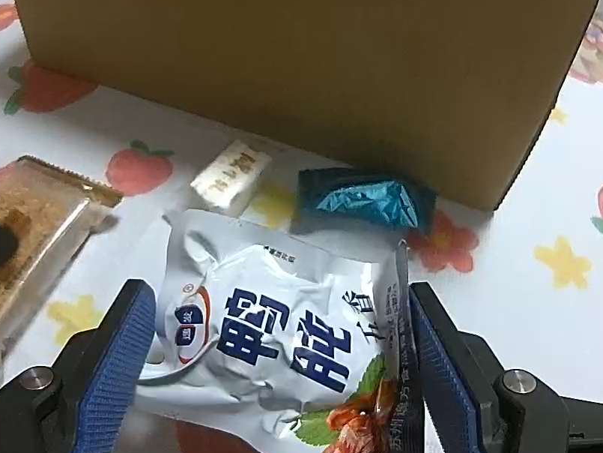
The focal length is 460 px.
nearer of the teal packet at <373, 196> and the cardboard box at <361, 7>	the cardboard box
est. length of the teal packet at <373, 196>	64 mm
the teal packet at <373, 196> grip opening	20 mm
